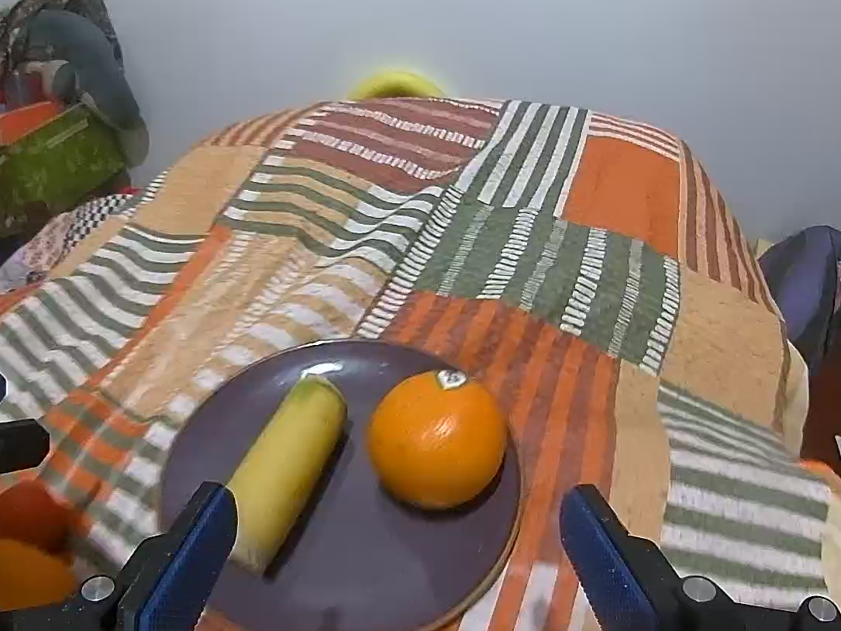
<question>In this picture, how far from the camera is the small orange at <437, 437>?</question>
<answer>Around 209 mm.</answer>
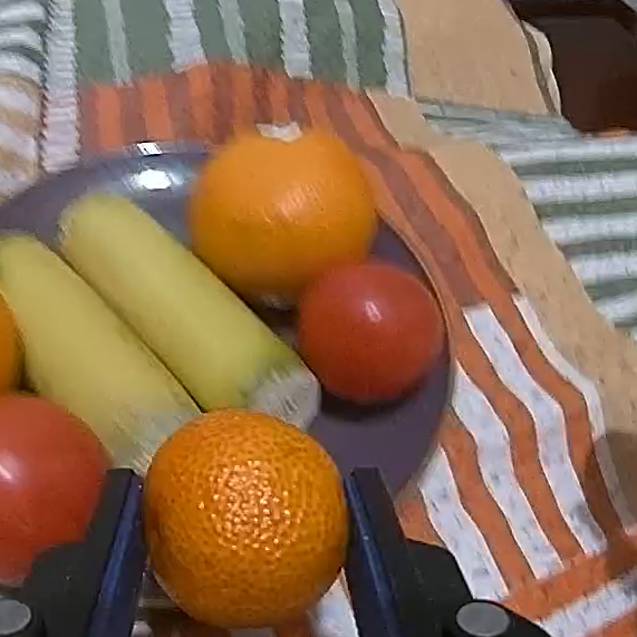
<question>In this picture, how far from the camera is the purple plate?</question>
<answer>Around 212 mm.</answer>
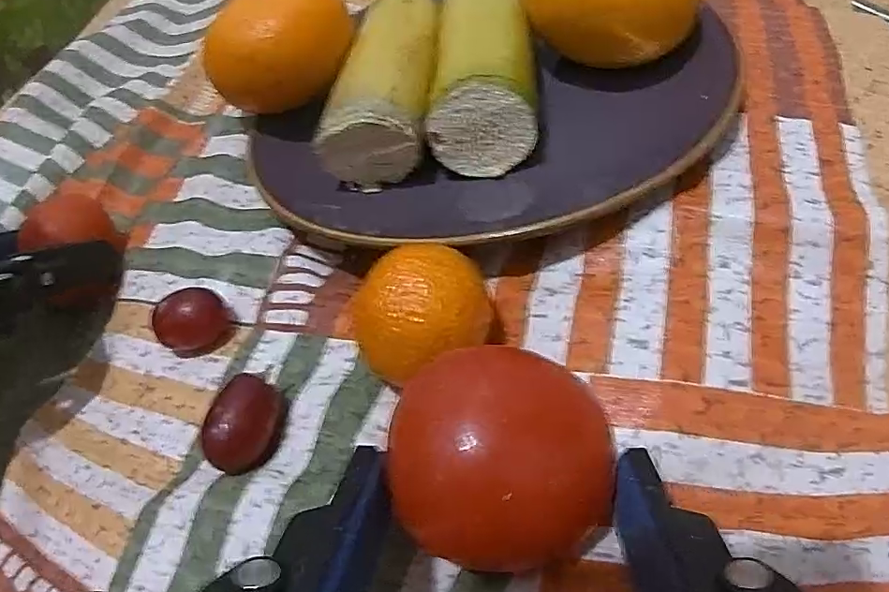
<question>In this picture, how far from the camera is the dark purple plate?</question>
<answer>Around 181 mm.</answer>
